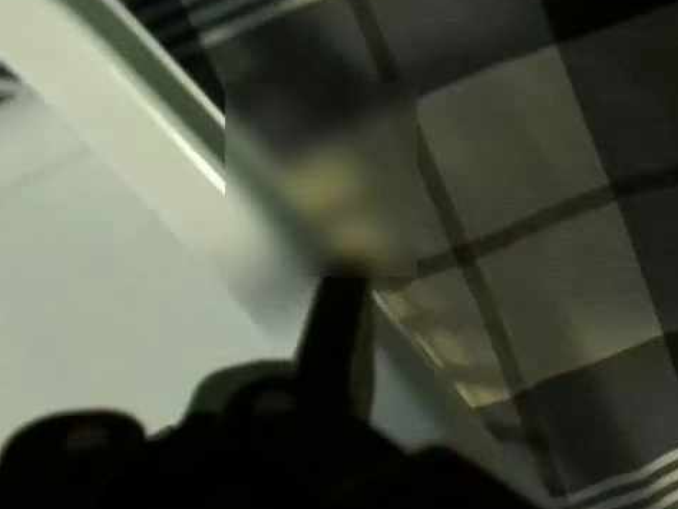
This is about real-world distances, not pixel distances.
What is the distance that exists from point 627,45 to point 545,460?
0.700ft

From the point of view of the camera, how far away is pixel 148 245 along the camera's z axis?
521 mm

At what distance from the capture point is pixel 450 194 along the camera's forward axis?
49.9 centimetres

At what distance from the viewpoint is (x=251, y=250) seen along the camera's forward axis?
0.248 meters

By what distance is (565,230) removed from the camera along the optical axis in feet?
1.646

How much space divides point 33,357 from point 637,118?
31.5 cm

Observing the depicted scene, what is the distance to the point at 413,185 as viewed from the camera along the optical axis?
498 millimetres

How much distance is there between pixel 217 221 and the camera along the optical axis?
0.251m

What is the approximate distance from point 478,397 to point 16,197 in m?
0.242

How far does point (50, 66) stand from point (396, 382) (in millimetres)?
115

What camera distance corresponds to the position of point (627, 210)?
49.6 cm

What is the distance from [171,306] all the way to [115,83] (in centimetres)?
28.5

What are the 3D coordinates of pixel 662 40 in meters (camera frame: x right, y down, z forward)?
(0.151, -0.099, 0.470)

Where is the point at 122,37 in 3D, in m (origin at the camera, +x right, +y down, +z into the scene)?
(-0.051, -0.052, 0.256)

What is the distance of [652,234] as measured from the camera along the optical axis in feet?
1.635

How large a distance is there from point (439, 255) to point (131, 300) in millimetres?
151

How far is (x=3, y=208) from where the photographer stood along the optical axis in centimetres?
52.0

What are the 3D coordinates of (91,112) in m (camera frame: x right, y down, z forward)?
(-0.058, -0.034, 0.256)
